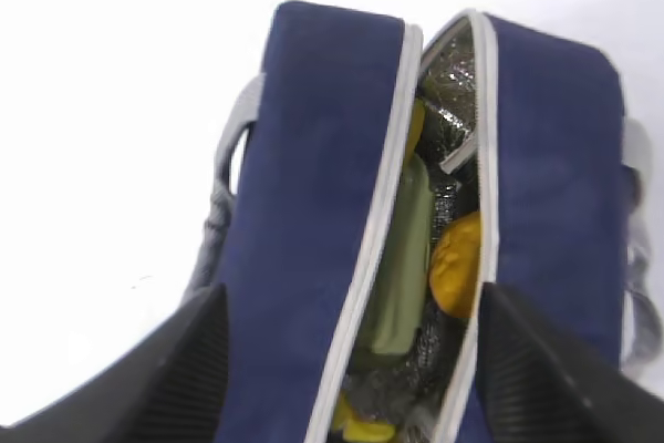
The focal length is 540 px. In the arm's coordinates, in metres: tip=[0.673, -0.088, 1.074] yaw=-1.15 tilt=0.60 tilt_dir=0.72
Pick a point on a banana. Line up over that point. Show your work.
Banana: pixel (369, 430)
Spot straight below the gripper: (413, 299)
Error right in the image ≈ -0.023 m
Error up in the image ≈ -0.066 m
Image right, in the arm's axes = (cos(yaw), sin(yaw)) = (cos(-1.15), sin(-1.15)) = (0.408, -0.913)
Image up, in the arm's axes = (-sin(yaw), cos(yaw)) = (0.913, 0.408)
Move = error right · image right + error up · image up = -0.023 · (0.408, -0.913) + (-0.066) · (0.913, 0.408) = (-0.070, -0.006) m
Goal = tip + move = (0.673, -0.088) + (-0.070, -0.006) = (0.603, -0.094) m
Distance to move = √((-0.070)² + (-0.006)²) = 0.070 m
Lined up to begin with (within 0.02 m)? 0.070 ≥ 0.02, so no
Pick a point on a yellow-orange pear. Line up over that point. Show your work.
Yellow-orange pear: pixel (457, 266)
Spot straight below the gripper: (413, 299)
Error right in the image ≈ 0.026 m
Error up in the image ≈ 0.019 m
Image right, in the arm's axes = (cos(yaw), sin(yaw)) = (cos(-1.15), sin(-1.15)) = (0.408, -0.913)
Image up, in the arm's axes = (-sin(yaw), cos(yaw)) = (0.913, 0.408)
Move = error right · image right + error up · image up = 0.026 · (0.408, -0.913) + 0.019 · (0.913, 0.408) = (0.028, -0.016) m
Goal = tip + move = (0.673, -0.088) + (0.028, -0.016) = (0.701, -0.104) m
Distance to move = √(0.028² + (-0.016)²) = 0.032 m
Lined up to begin with (within 0.02 m)? 0.032 ≥ 0.02, so no
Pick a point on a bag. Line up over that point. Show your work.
Bag: pixel (313, 185)
Spot straight below the gripper: (413, 299)
Error right in the image ≈ -0.027 m
Error up in the image ≈ 0.045 m
Image right, in the arm's axes = (cos(yaw), sin(yaw)) = (cos(-1.15), sin(-1.15)) = (0.408, -0.913)
Image up, in the arm's axes = (-sin(yaw), cos(yaw)) = (0.913, 0.408)
Move = error right · image right + error up · image up = -0.027 · (0.408, -0.913) + 0.045 · (0.913, 0.408) = (0.030, 0.043) m
Goal = tip + move = (0.673, -0.088) + (0.030, 0.043) = (0.703, -0.045) m
Distance to move = √(0.030² + 0.043²) = 0.052 m
Lined up to begin with (within 0.02 m)? 0.052 ≥ 0.02, so no
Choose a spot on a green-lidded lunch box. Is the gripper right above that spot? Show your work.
Green-lidded lunch box: pixel (402, 264)
Spot straight below the gripper: (413, 299)
Error right in the image ≈ -0.007 m
Error up in the image ≈ 0.021 m
Image right, in the arm's axes = (cos(yaw), sin(yaw)) = (cos(-1.15), sin(-1.15)) = (0.408, -0.913)
Image up, in the arm's axes = (-sin(yaw), cos(yaw)) = (0.913, 0.408)
Move = error right · image right + error up · image up = -0.007 · (0.408, -0.913) + 0.021 · (0.913, 0.408) = (0.016, 0.015) m
Goal = tip + move = (0.673, -0.088) + (0.016, 0.015) = (0.689, -0.073) m
Distance to move = √(0.016² + 0.015²) = 0.022 m
Lined up (within 0.02 m)? 0.022 ≥ 0.02, so no
